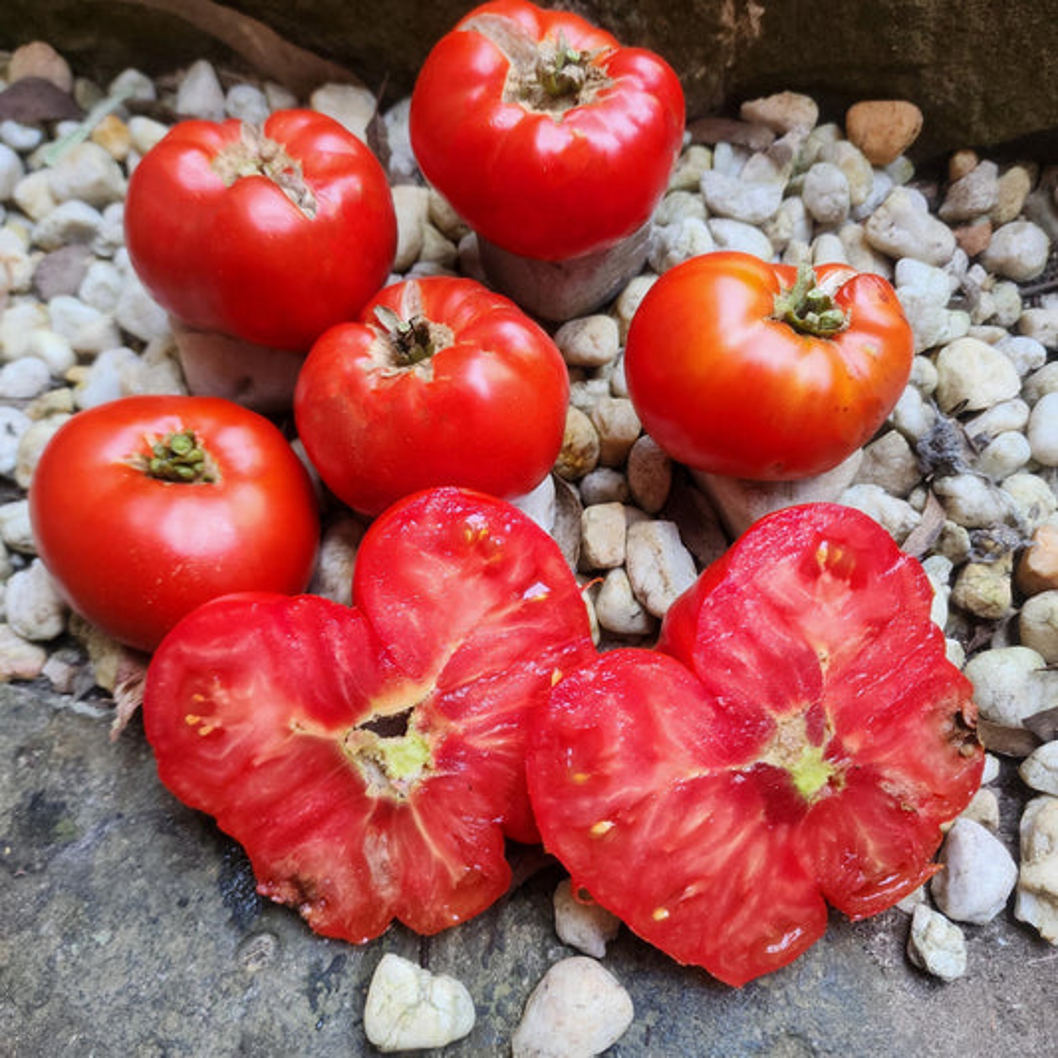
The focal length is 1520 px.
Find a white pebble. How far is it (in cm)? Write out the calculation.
Position in the image: (415, 1007)
Endpoints: (368, 999), (475, 1017)
Apparent span = √((475 − 368)² + (1017 − 999)²) = 109 px
Real span ≈ 2.5 cm
Distance from the camera = focal length × real span ÷ apparent span = 1520 × 2.5 ÷ 109 = 34.9 cm
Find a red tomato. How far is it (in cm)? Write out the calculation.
Position in the image: (763, 751)
Endpoints: (612, 910), (922, 572)
Apparent span = √((922 − 612)² + (910 − 572)²) = 459 px
Real span ≈ 10.8 cm
Distance from the camera = focal length × real span ÷ apparent span = 1520 × 10.8 ÷ 459 = 35.8 cm
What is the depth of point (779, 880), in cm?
35.2
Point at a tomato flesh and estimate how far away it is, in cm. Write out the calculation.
Position in the image: (378, 715)
Endpoints: (251, 858), (540, 532)
Apparent span = √((540 − 251)² + (858 − 532)²) = 436 px
Real span ≈ 10.4 cm
Distance from the camera = focal length × real span ÷ apparent span = 1520 × 10.4 ÷ 436 = 36.3 cm
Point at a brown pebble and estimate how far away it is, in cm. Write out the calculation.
Position in the image: (884, 128)
Endpoints: (846, 132), (922, 124)
Apparent span = √((922 − 846)² + (132 − 124)²) = 76 px
Real span ≈ 2.3 cm
Distance from the camera = focal length × real span ÷ apparent span = 1520 × 2.3 ÷ 76 = 46.0 cm
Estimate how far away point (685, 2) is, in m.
0.455
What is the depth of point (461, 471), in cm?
38.6
